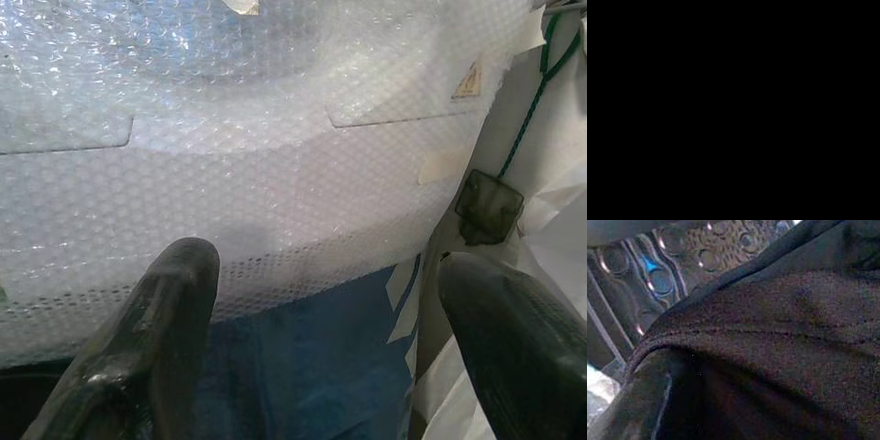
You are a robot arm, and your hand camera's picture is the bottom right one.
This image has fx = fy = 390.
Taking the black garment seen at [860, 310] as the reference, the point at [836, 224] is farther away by 26 mm.
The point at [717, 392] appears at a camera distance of 94 mm.
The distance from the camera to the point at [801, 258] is 117 mm.
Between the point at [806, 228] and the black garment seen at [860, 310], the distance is 42 mm.
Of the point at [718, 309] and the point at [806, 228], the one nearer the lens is the point at [718, 309].
